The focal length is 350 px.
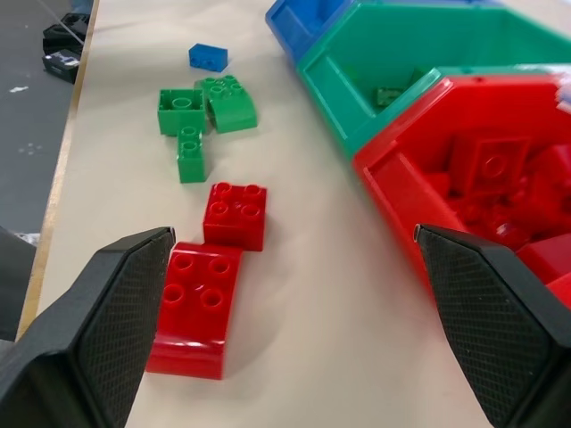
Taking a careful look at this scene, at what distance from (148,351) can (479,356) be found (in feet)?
0.24

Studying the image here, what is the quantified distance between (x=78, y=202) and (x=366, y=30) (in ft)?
0.75

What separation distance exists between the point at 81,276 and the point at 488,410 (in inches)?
3.36

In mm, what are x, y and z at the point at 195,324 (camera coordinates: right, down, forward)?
(-34, 45, 141)

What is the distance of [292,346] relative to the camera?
0.15 meters

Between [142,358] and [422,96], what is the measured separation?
176mm

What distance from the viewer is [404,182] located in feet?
0.59

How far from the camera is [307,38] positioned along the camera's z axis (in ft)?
0.93

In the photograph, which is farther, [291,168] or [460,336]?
[291,168]

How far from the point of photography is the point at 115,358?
6.5 centimetres

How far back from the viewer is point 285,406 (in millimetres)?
135

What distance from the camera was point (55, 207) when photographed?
19.4 centimetres

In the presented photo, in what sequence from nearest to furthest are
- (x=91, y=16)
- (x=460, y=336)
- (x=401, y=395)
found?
(x=460, y=336)
(x=401, y=395)
(x=91, y=16)

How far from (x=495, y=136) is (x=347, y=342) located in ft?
0.43

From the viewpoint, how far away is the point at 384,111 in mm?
199

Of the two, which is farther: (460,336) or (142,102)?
(142,102)

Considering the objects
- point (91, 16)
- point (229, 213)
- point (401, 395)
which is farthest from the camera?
point (91, 16)

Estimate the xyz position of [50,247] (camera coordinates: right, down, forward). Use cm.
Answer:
(-11.6, 1.8, 17.6)

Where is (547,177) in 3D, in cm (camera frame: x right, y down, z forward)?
(15.1, -1.9, 19.8)

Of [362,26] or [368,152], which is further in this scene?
[362,26]

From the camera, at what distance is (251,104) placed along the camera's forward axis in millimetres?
263

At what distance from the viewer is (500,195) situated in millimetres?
191

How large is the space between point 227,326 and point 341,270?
0.07m
